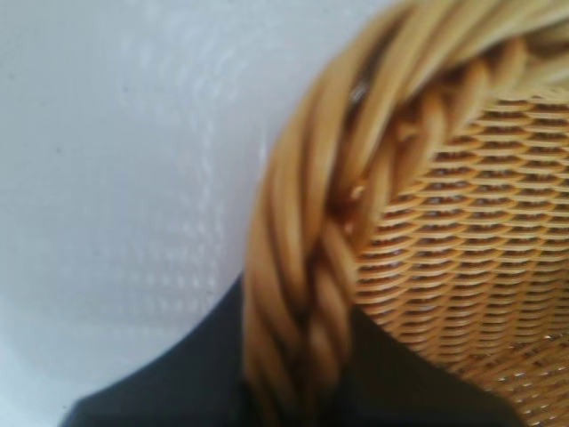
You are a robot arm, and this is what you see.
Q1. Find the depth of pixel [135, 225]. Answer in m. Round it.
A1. ~0.15 metres

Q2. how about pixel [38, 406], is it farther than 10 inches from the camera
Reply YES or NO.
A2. NO

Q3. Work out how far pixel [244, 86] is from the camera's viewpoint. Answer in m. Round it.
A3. ~0.14 metres

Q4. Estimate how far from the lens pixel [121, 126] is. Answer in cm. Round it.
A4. ~13 centimetres

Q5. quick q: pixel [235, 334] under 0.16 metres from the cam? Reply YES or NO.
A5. YES

